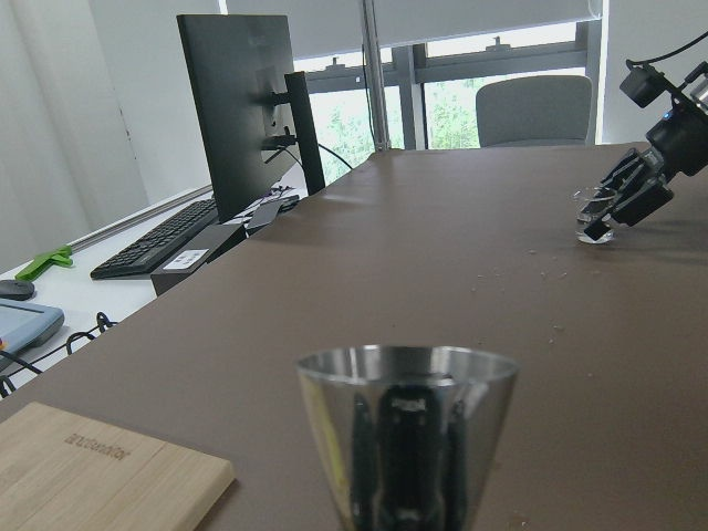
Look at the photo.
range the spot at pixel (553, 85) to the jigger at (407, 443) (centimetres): 214.3
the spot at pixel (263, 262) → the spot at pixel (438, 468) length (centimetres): 65.4
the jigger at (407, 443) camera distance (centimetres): 12.7
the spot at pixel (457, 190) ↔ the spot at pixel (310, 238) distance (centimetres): 30.4
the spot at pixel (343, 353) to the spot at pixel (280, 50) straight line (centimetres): 108.2
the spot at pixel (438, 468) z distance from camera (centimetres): 13.1
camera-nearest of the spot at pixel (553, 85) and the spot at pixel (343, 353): spot at pixel (343, 353)
